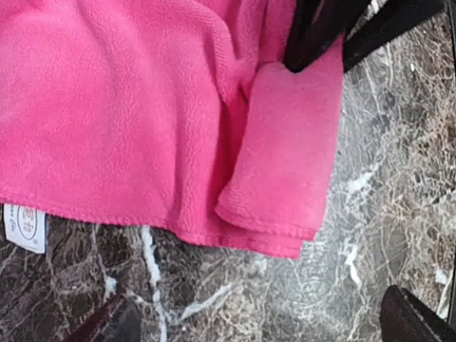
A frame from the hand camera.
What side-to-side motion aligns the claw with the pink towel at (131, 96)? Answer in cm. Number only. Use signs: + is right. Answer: -6.3
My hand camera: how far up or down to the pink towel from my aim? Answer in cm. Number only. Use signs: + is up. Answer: 2.8
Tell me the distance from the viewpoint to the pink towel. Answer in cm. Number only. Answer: 17.2
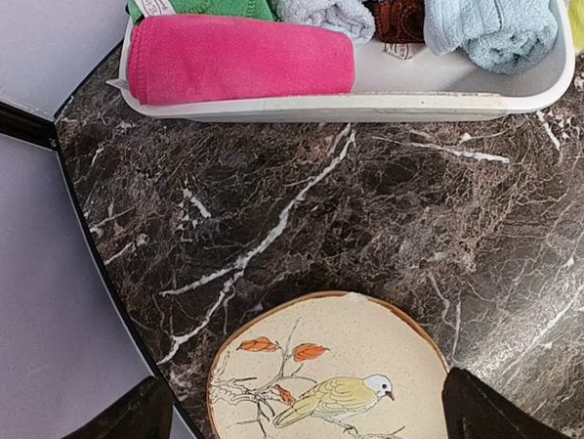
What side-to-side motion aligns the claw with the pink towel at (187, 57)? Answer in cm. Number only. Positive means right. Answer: -7.3
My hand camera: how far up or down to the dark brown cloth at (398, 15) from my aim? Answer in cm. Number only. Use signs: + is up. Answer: 14.1
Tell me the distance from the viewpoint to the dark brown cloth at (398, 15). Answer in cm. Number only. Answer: 21.6
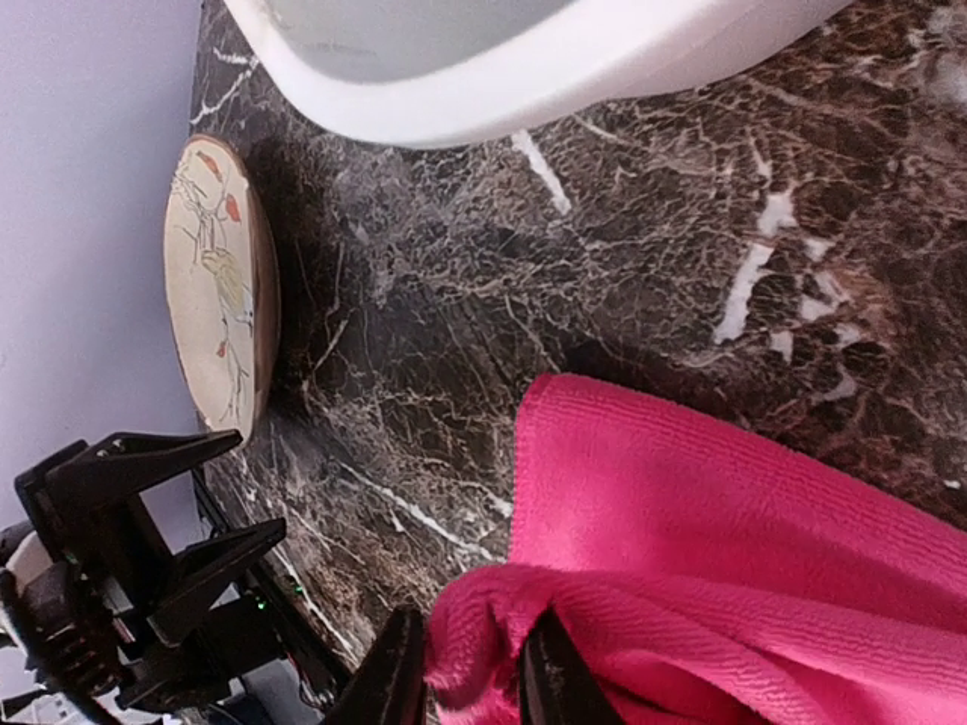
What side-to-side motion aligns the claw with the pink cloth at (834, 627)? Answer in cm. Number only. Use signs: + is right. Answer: 7.1
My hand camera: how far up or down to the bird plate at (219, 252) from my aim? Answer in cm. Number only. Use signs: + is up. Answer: 2.2
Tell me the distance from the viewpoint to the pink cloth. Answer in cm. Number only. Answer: 7.5
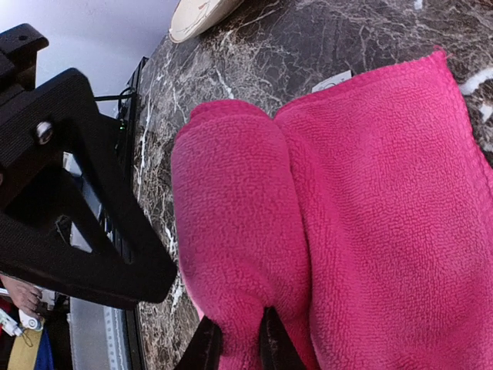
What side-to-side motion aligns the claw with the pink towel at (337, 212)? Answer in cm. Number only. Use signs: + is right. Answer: 3.6
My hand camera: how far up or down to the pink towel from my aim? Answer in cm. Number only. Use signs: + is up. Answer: 3.8
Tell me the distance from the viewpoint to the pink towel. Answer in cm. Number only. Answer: 9.4
